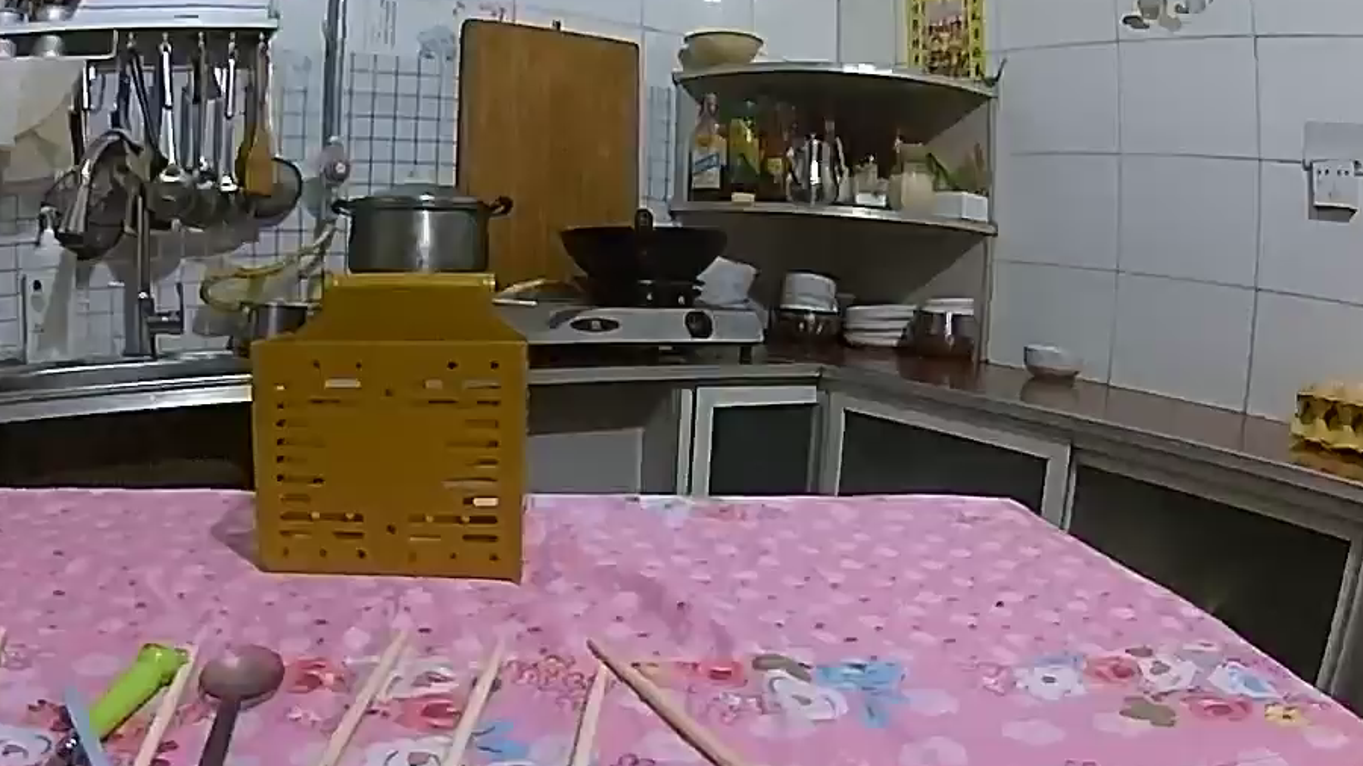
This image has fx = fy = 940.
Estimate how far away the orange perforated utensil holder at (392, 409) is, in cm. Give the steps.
Real size ≈ 15.1 cm
Edges: (253, 427), (524, 427)
Size in the image = 524 - 253 = 271 px
Distance from the camera = focal length × real size / size in the image = 940 × 15.1 / 271 = 52.4 cm
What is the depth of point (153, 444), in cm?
122.7
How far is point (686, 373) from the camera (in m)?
1.530
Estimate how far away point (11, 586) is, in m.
0.453
